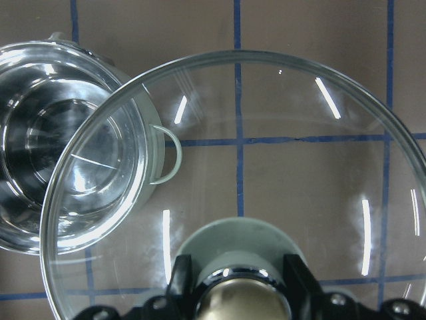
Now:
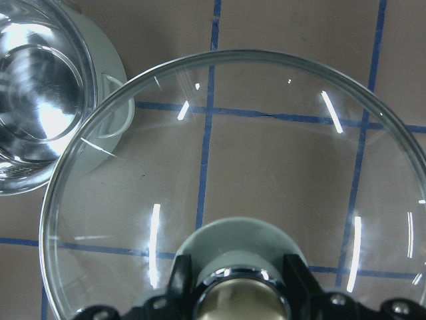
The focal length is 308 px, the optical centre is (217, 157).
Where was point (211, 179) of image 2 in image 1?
[248, 206]
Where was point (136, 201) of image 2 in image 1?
[177, 237]
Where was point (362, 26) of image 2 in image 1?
[374, 47]
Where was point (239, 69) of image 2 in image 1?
[264, 100]
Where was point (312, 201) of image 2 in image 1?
[347, 216]
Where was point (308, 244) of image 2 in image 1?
[348, 257]
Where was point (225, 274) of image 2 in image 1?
moved
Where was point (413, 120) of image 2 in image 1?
out of view
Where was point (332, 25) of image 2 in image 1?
[346, 50]
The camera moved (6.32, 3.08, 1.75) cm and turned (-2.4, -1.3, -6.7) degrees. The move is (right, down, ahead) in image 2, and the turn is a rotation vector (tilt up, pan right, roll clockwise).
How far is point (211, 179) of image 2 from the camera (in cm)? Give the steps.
In image 1: (248, 206)
Lens distortion: small
Corrected for the turn = (248, 206) rotated by (2.4, 1.3, 6.7) degrees = (250, 197)
Parallax in x = 250 - 211 = 39 px
Pixels from centre = 250 - 217 = 33 px
Depth = (focal length × move right - pixels from centre × move ahead) / parallax = (308 × 6.32 - 33 × 1.75) / 39 = (1946.56 - 57.75) / 39 = 1888.81 / 39 = 48.4 cm
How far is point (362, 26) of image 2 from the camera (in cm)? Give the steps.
In image 1: (374, 47)
Lens distortion: small
Corrected for the turn = (374, 47) rotated by (2.4, 1.3, 6.7) degrees = (398, 51)
Parallax in x = 398 - 362 = 36 px
Pixels from centre = 398 - 217 = 181 px
Depth = (focal length × move right - pixels from centre × move ahead) / parallax = (308 × 6.32 - 181 × 1.75) / 36 = (1946.56 - 316.75) / 36 = 1629.81 / 36 = 45.3 cm
